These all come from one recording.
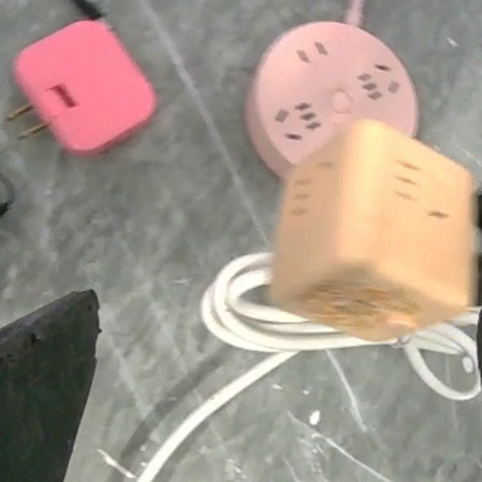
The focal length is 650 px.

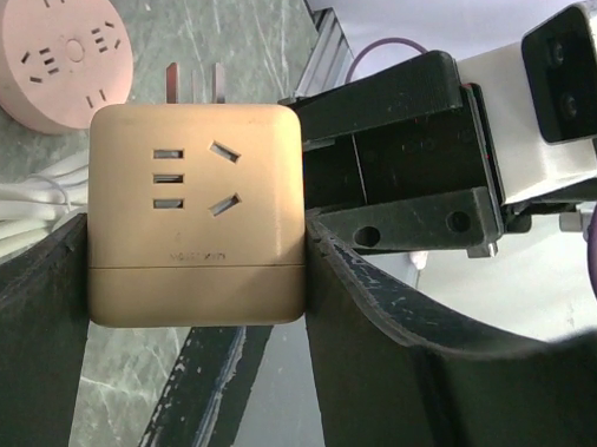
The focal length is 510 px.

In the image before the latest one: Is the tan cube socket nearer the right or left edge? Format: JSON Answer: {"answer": "right"}
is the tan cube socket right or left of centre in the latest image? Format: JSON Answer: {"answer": "left"}
